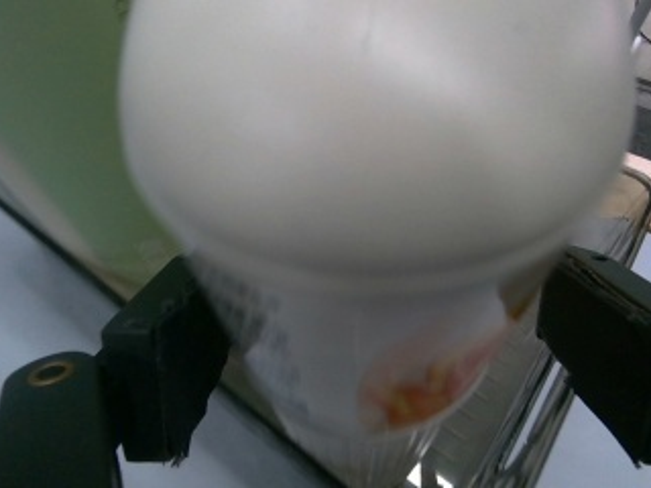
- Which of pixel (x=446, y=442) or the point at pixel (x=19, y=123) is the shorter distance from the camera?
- The point at pixel (x=19, y=123)
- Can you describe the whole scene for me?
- A white container with a rounded, wider end and a label with a reddish-orange picture fills much of the view, between two black gripper fingers. Behind it are a pale green surface on the left and what looks like a metal wire rack or basket on the right. The image is rather blurry, and a light bluish-grey surface shows near the bottom.
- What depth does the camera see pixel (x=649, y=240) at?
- 23.1 cm
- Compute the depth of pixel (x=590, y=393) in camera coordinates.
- 7.9 cm
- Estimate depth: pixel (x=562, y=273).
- 8.6 cm
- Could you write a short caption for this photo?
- A white container with a printed label is held between two black gripper fingers.
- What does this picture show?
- It shows a blurry close-up of a white labelled container between black gripper fingers, with metal wires and a pale green surface behind it.
